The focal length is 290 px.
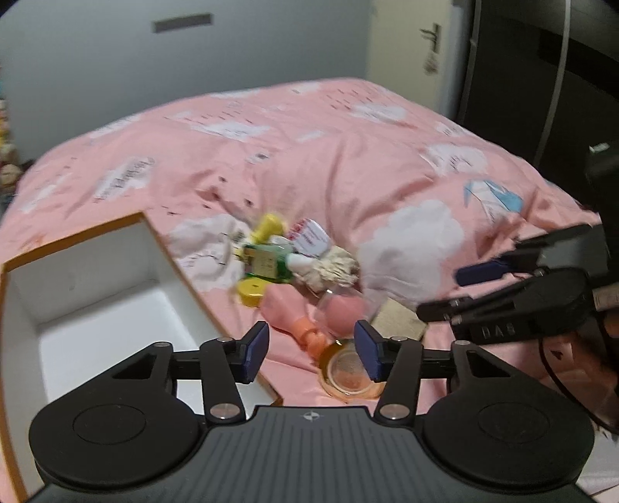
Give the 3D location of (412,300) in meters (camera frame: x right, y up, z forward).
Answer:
(0.120, -0.050, 0.324)

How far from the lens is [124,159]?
550 millimetres

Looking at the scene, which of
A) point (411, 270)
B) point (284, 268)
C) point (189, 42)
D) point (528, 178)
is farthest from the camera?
point (189, 42)

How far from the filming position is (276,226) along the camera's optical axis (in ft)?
1.420

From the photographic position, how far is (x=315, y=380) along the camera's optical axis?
0.948ft

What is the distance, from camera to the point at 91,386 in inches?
2.12

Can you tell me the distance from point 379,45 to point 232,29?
1.320m

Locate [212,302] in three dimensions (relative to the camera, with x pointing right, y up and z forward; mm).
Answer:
(-119, -55, 338)

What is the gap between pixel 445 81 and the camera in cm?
173.0

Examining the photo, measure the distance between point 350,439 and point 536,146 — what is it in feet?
6.908

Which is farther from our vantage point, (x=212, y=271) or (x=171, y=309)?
(x=212, y=271)

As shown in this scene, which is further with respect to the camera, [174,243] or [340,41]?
[340,41]

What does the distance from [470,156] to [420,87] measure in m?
1.893

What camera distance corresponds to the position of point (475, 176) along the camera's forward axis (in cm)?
36.1

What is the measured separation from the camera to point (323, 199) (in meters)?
0.423

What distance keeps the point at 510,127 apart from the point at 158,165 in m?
2.049

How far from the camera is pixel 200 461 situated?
40 millimetres

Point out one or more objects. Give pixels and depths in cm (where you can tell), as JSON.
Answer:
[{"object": "gold jar", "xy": [348, 372], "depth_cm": 27.6}, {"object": "orange box", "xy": [96, 294], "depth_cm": 30.9}, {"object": "door", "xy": [410, 50], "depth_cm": 183.6}, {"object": "dark wardrobe", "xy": [541, 77]}]
